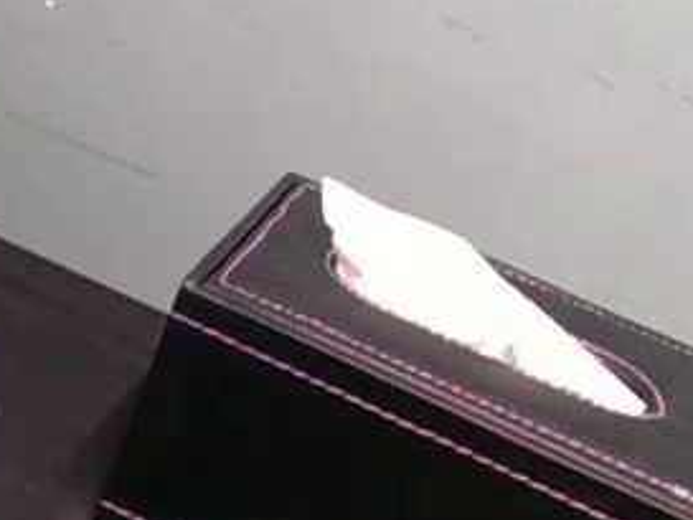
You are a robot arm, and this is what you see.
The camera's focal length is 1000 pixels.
Question: distance camera the spot at (481, 74)
Answer in inches.
Answer: 25.1

Question: The spot at (82, 381) is how far from the camera, in inches?
Answer: 14.9

Question: What's the range from the camera to the spot at (488, 369), in inches?
Answer: 11.9

Question: What's the depth to the spot at (425, 161), in inches?
Answer: 26.0

Question: Let me check the distance from the spot at (82, 381) to the spot at (425, 161). Answer in inches.
Answer: 13.4

Question: Is the spot at (163, 275) nearer to the camera than the spot at (574, 465), or the other way round?
Answer: spot at (574, 465)

Question: Let me know the depth of the spot at (478, 57). Answer in inches.
Answer: 25.0

Question: How far does the spot at (481, 74) sit from the spot at (478, 57), in inches?
Answer: 0.4

